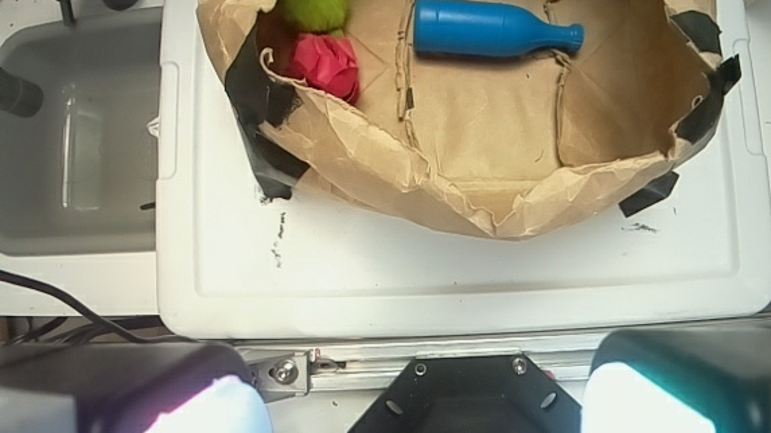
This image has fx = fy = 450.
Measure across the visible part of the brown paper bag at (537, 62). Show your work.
Real span: about 21.5 cm
Endpoints: (213, 62), (736, 62)
Apparent span = 736 - 213 = 523 px
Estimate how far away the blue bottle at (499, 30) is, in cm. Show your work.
Real span: about 10.8 cm
Endpoints: (415, 24), (583, 36)
Apparent span = sqrt((583 - 415)^2 + (36 - 24)^2) = 168 px
Depth = focal length * real span / apparent span = 450 * 10.8 / 168 = 28.9 cm
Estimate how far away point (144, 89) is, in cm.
31.0
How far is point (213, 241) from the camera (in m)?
0.293
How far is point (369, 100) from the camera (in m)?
0.295
